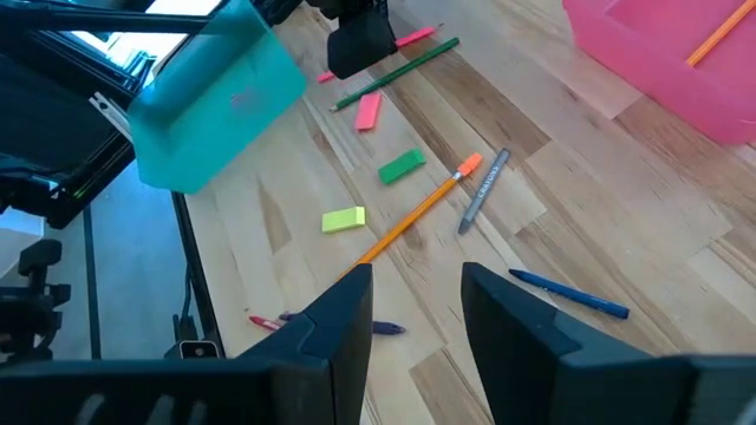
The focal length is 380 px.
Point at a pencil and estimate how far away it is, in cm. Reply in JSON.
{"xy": [434, 52], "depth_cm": 42.9}
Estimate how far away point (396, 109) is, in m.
0.431
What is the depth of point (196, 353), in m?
0.390
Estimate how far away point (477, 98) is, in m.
0.387
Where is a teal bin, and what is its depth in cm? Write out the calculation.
Pixel: (232, 82)
Opposite edges: (138, 167), (275, 38)
Size in the image = √((275 − 138)² + (167 − 38)²) = 188 px
True size ≈ 25.9 cm
Distance = focal length × true size / size in the image = 380 × 25.9 / 188 = 52.4 cm
